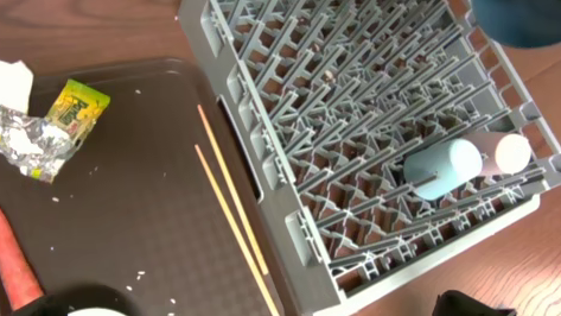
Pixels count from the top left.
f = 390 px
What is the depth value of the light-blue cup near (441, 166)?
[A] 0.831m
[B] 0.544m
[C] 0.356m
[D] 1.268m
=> B
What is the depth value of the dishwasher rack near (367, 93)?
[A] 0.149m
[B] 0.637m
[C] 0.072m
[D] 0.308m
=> B
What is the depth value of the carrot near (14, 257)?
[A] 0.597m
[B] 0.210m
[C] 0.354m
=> C
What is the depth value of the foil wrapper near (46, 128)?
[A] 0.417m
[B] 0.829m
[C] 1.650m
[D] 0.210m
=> A
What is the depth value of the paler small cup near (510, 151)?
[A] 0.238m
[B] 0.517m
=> B
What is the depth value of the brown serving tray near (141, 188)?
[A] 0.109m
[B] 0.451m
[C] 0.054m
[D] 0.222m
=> B
